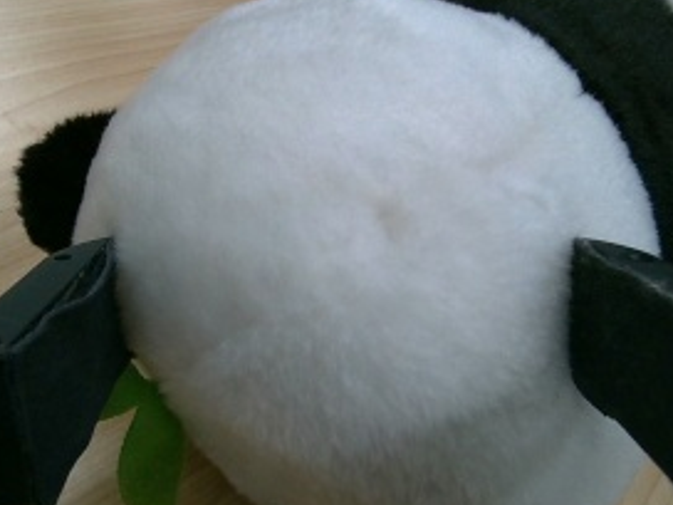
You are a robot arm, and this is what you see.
point x=501, y=501 distance from viewpoint:
102 mm
estimated depth of point x=6, y=176:
185 mm
more distant: the panda at pixel x=369, y=246 or the small green fabric leaf at pixel x=149, y=449:
The small green fabric leaf
point x=664, y=110 compared to point x=120, y=219, nearer:
Point x=120, y=219
depth at point x=671, y=246:
115 mm
